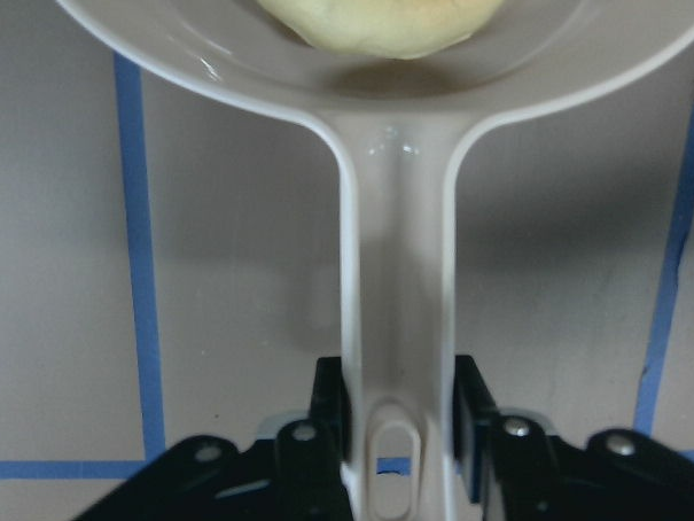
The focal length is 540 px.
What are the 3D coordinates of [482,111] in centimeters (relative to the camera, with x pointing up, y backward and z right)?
(4.0, -14.5, 3.7)

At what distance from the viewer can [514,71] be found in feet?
0.614

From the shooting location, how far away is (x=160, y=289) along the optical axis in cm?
23.3

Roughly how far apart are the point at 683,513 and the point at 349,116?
113 millimetres

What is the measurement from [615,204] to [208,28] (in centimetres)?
18.0

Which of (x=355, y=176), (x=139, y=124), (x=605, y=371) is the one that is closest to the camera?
(x=355, y=176)

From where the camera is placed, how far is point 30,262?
228 mm

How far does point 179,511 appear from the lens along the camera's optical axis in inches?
3.62

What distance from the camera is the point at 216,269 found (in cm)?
23.2

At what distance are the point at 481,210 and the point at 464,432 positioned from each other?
11.9cm

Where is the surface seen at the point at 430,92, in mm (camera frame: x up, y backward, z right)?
(60, -192, 30)

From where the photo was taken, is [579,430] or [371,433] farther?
[579,430]

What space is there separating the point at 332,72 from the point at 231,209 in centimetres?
7.1

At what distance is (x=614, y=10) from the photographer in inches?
7.01

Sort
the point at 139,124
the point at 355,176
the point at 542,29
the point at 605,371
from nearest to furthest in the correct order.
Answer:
the point at 355,176 → the point at 542,29 → the point at 139,124 → the point at 605,371

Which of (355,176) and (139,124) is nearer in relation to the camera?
(355,176)

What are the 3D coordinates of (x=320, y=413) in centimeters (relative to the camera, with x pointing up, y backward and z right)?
(-3.5, -12.2, -0.6)

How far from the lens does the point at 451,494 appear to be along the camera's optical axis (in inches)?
5.70

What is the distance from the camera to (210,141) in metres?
0.218

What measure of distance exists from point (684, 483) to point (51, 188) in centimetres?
23.1

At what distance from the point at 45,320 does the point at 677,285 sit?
0.282m

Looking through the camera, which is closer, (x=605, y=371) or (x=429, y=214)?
(x=429, y=214)

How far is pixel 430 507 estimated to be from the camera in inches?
5.85
